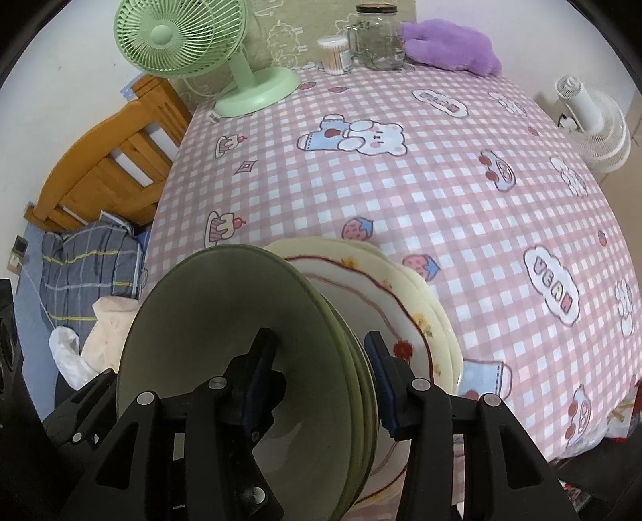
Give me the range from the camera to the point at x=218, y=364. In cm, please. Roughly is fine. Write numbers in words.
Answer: Twelve centimetres
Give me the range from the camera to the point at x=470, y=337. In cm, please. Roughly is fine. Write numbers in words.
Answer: Seventeen centimetres
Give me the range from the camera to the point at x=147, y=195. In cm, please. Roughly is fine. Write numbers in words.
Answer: Sixty-five centimetres
